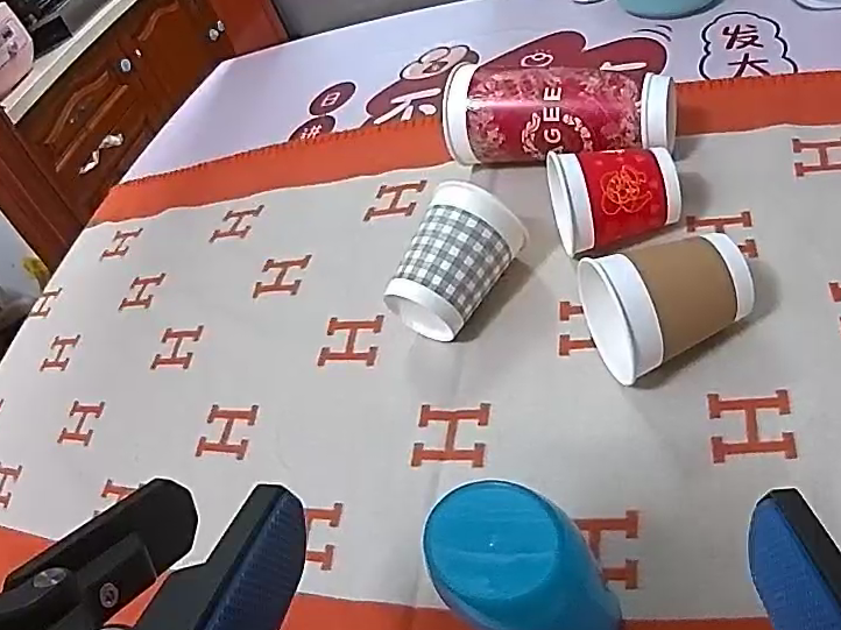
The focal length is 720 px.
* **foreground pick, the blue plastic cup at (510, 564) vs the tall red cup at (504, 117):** the blue plastic cup
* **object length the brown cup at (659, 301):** 10 cm
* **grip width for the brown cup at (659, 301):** 6 cm
